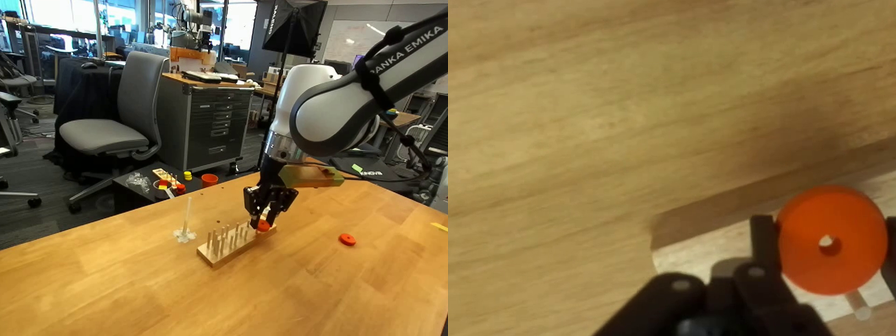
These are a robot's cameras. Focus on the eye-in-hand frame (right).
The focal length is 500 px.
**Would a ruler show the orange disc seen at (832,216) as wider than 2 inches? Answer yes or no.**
no

